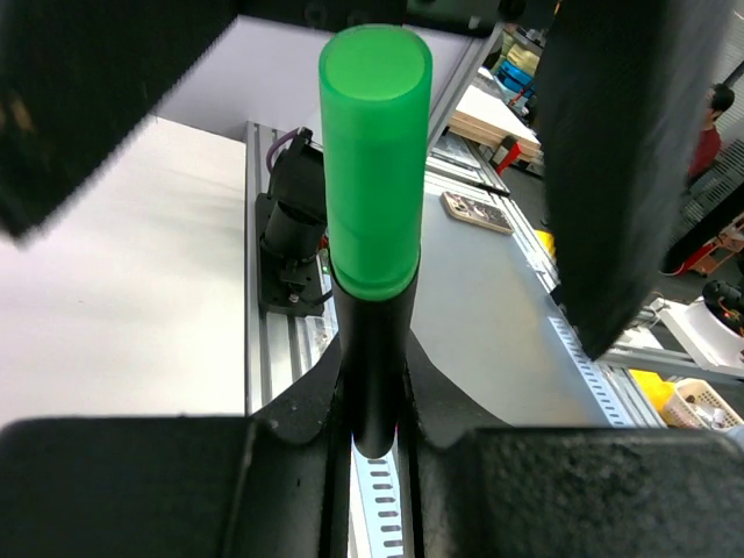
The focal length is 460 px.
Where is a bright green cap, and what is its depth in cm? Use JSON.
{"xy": [376, 66], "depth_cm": 5.5}
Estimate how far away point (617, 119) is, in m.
0.055
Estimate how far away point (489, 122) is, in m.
1.082
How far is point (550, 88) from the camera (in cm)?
8.4
